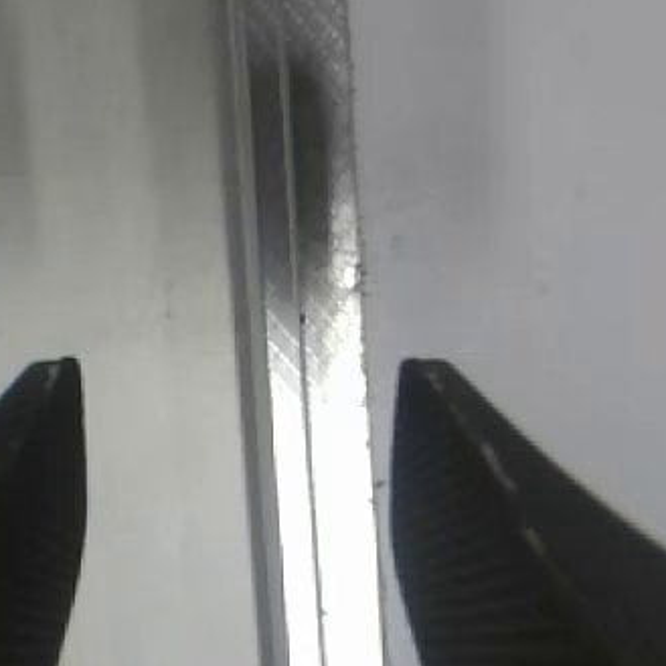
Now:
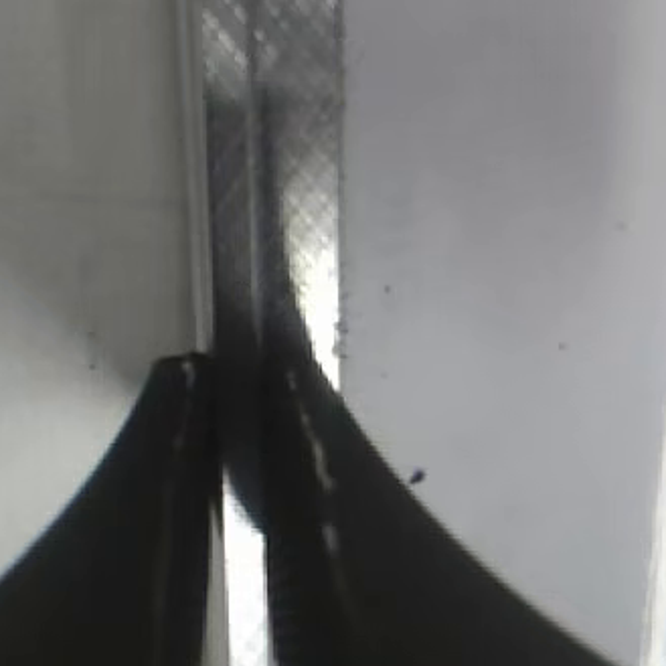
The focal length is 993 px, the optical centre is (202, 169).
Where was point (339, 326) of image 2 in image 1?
[358, 268]
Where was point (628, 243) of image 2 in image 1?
[589, 208]
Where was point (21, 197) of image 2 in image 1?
[114, 174]
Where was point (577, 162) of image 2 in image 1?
[541, 141]
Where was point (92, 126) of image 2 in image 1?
[167, 118]
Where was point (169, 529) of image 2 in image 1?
on the gripper
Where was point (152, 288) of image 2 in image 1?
[214, 246]
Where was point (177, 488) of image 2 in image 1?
on the gripper
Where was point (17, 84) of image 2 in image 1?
[112, 86]
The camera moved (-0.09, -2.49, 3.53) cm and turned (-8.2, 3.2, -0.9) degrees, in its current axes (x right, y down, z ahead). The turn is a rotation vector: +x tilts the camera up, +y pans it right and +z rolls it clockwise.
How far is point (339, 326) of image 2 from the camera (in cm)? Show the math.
Same point in image 1: (358, 268)
Lens distortion: small
With the camera's turn undone = (358, 268) rotated by (8.2, -3.2, 0.9) degrees = (301, 127)
Parallax in y = 127 - 326 = -199 px
Pixels from centre = 127 - 169 = -42 px
Depth = (focal length * move down - pixels from centre * move ahead) / parallax = (993 * (-2.49) - (-42) * 3.53) / (-199) = (-2472.57 - (-148.26)) / (-199) = -2324.31 / (-199) = 11.7 cm
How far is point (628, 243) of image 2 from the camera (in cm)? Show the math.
Same point in image 1: (589, 208)
Lens distortion: small
With the camera's turn undone = (589, 208) rotated by (8.2, -3.2, 0.9) degrees = (528, 72)
Parallax in y = 72 - 243 = -171 px
Pixels from centre = 72 - 169 = -97 px
Depth = (focal length * move down - pixels from centre * move ahead) / parallax = (993 * (-2.49) - (-97) * 3.53) / (-171) = (-2472.57 - (-342.41)) / (-171) = -2130.16 / (-171) = 12.5 cm
